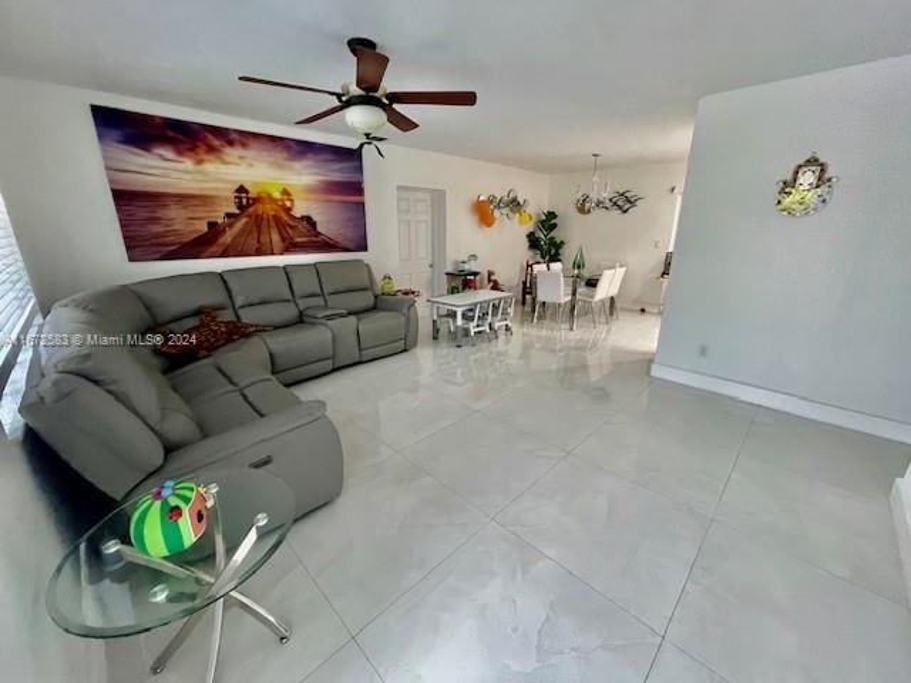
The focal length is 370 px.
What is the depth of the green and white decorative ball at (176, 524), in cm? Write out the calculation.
Edges: (128, 519), (209, 519)
Real span ≈ 21.6 cm
Span in the image = 209 − 128 = 81 px
Depth = focal length × real span ÷ span in the image = 370 × 21.6 ÷ 81 = 98.7 cm
